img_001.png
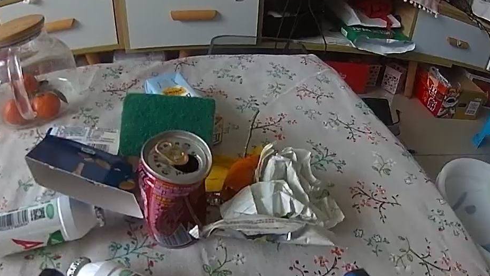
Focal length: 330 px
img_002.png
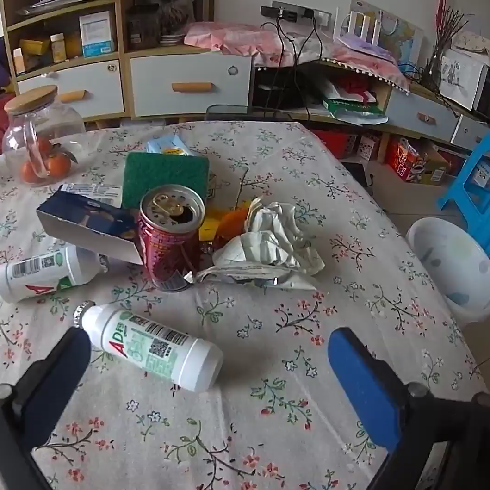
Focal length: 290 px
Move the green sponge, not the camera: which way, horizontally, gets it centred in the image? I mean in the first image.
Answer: Right
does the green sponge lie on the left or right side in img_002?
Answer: Left
